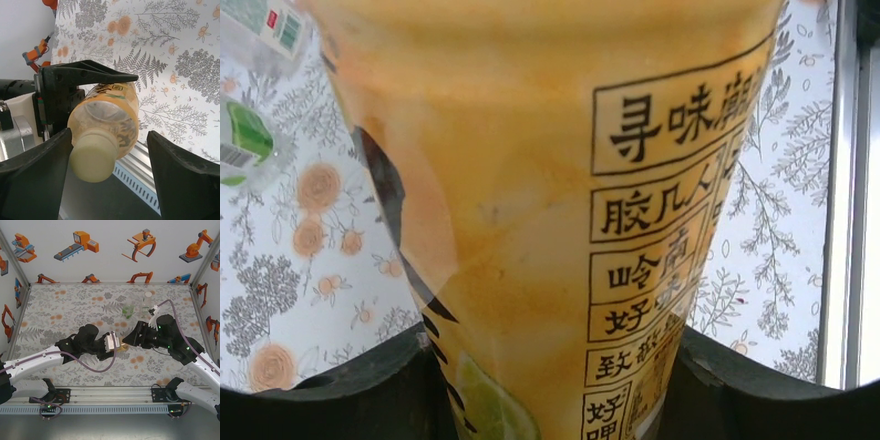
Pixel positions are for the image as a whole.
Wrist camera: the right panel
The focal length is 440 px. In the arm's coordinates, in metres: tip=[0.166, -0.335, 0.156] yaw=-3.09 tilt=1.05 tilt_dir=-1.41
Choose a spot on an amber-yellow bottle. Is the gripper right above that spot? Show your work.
Amber-yellow bottle: pixel (535, 202)
Spot straight below the gripper: (555, 302)
Offset right in the picture ≈ 0.019 m (as if seen from straight overhead; perspective puts the point's pixel left of the landing spot)
Offset up in the picture ≈ 0.007 m
Picture right, in the arm's axes = (cos(yaw), sin(yaw)) = (cos(-3.09), sin(-3.09)) = (-0.999, -0.052)
Picture up, in the arm's axes = (-sin(yaw), cos(yaw)) = (0.052, -0.999)
Move = offset right × picture right + offset up × picture up = 0.019 × (-0.999, -0.052) + 0.007 × (0.052, -0.999) = (-0.019, -0.008) m
New position = tip + move = (0.166, -0.335) + (-0.019, -0.008) = (0.147, -0.343) m
Distance to move = √((-0.019)² + (-0.008)²) = 0.021 m
Lined up (within 0.02 m)? 0.021 ≥ 0.02, so no
